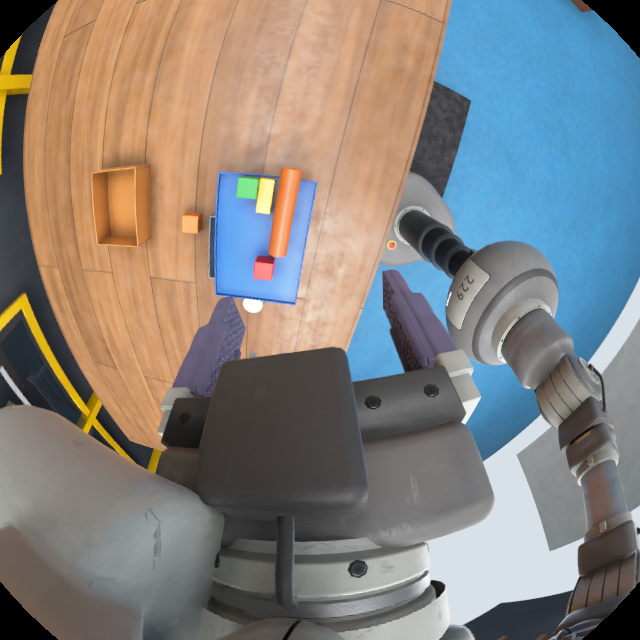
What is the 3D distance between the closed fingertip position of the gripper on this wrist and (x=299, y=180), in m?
0.30

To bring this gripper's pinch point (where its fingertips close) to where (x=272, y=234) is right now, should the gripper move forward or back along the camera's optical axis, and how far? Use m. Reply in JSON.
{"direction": "forward", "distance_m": 0.260}

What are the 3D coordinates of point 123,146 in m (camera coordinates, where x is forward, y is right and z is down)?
(0.337, -0.442, -0.390)

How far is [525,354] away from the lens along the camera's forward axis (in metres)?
0.35

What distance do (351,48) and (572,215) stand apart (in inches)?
89.89

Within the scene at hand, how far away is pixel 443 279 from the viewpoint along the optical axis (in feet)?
5.11

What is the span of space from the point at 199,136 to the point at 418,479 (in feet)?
1.90

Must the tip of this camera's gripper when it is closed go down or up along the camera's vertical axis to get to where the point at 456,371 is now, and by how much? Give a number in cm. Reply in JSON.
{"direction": "down", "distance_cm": 3.0}

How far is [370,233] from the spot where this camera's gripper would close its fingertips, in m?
0.41

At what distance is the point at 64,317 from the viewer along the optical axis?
0.59 m

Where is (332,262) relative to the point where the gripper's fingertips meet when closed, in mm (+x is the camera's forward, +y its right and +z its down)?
(396, 35, -118)

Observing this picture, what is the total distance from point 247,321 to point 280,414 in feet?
2.06

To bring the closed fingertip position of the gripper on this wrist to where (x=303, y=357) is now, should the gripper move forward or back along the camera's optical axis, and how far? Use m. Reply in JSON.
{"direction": "back", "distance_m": 0.103}

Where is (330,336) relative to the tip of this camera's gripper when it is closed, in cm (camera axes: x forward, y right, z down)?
(52.7, 3.6, 5.8)

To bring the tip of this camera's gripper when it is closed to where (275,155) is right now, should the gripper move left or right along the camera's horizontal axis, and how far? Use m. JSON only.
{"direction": "left", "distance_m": 0.080}

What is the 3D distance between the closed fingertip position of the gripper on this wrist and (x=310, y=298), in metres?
0.45

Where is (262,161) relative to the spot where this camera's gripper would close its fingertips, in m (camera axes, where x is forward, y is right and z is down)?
(0.255, -0.106, -0.299)

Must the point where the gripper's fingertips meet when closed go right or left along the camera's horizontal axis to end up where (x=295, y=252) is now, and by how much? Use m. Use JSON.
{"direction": "left", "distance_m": 0.041}

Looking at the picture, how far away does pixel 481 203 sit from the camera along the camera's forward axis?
1.23m

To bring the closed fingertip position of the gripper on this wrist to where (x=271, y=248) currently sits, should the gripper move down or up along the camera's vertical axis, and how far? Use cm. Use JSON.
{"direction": "up", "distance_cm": 11.7}
